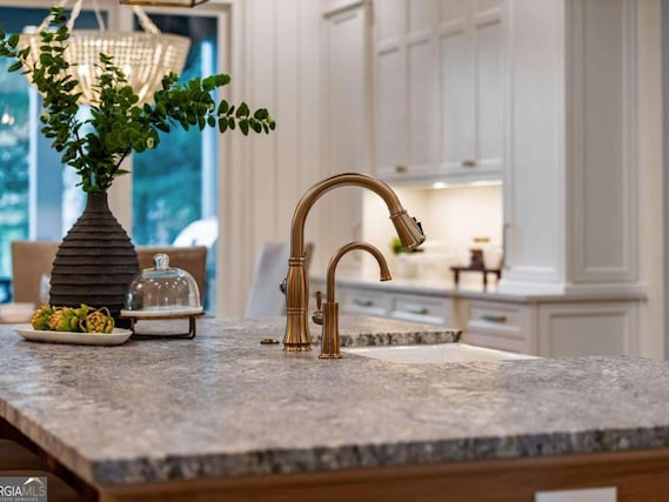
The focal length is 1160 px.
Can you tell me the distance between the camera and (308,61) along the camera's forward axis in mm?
7151

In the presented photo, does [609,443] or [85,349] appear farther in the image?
[85,349]

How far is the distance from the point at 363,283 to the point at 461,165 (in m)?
0.88

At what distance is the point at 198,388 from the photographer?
182cm

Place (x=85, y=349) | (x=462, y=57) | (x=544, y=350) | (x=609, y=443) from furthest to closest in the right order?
(x=462, y=57)
(x=544, y=350)
(x=85, y=349)
(x=609, y=443)

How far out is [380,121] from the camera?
6.43 m

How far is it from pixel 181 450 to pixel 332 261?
41.0 inches

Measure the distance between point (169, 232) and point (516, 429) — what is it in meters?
5.65

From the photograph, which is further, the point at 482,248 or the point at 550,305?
the point at 482,248

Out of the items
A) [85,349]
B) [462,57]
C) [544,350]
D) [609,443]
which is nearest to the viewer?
[609,443]

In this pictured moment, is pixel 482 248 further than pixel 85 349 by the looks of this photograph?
Yes

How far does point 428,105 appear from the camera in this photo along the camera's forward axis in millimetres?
5921

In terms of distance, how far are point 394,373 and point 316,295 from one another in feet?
1.73

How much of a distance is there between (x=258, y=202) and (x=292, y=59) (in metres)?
0.91

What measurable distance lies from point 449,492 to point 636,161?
3730 mm

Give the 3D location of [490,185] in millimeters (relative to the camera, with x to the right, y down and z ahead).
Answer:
(806, -339, 5983)

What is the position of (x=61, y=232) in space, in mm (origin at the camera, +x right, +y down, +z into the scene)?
(-1592, -110, 6804)

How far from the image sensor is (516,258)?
5.15 m

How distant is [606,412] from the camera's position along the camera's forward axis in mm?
1595

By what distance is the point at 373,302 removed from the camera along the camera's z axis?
19.8ft

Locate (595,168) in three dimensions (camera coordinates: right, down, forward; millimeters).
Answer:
(1101, -347, 4890)

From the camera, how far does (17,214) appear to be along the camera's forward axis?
6.73 meters

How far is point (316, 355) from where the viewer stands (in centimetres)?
234
